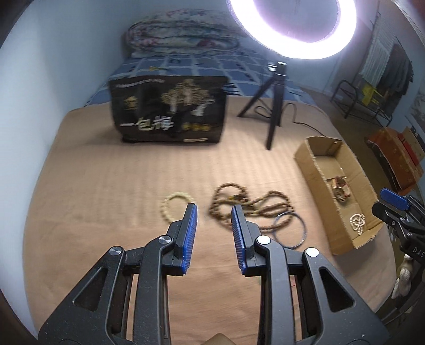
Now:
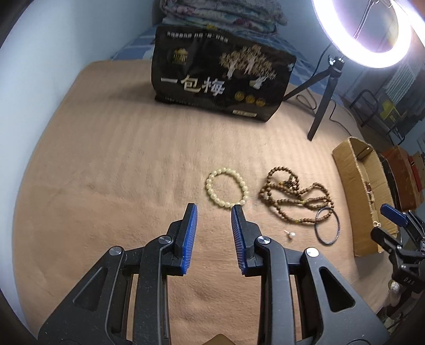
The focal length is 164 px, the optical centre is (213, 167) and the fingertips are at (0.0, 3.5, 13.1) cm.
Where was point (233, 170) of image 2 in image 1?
[185, 193]
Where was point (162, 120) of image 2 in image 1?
[127, 158]
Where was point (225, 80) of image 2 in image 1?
[172, 115]
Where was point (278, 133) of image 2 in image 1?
[231, 150]
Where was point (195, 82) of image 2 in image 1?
[148, 122]
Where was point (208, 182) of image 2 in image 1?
[163, 206]
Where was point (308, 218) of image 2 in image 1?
[263, 226]
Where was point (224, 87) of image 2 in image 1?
[172, 121]
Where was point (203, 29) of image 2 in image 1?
[144, 76]
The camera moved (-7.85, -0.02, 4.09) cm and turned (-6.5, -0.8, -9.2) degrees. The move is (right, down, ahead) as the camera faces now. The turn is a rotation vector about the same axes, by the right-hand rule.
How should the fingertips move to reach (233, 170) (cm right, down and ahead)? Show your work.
Match in image 1: (185, 193)
Lens distortion: small
With the camera's turn undone = (185, 193) rotated by (6.5, 0.8, 9.2) degrees = (185, 170)
Shift in x = 185 - 233 = -48 px
Pixels from centre = 185 - 213 = -28 px
Depth = (focal length * move right - pixels from centre * move ahead) / shift = (164 * (-7.85) - (-28) * 4.09) / (-48) = (-1287.4 - (-114.52)) / (-48) = -1172.88 / (-48) = 24.4 cm
Right of the camera = (x - centre x) * depth / focal length = (233 - 213) * 24.4 / 164 = 3.0 cm
Down from the camera = (y - centre y) * depth / focal length = (170 - 167) * 24.4 / 164 = 0.4 cm
Offset = (right, down, depth) - fingertips = (3.0, 0.4, 24.4) - (0.0, 3.5, 13.1) = (3.0, -3.1, 11.3) cm
Between the fingers? no
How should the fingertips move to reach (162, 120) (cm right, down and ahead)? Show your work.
Match in image 1: (127, 158)
Lens distortion: too large to triangulate
Depth ~ 26.1 cm
Right of the camera ~ -8.6 cm
Down from the camera ~ -8.0 cm
Offset = (right, down, depth) - fingertips = (-8.6, -8.0, 26.1) - (0.0, 3.5, 13.1) = (-8.6, -11.5, 13.0) cm
Between the fingers? no
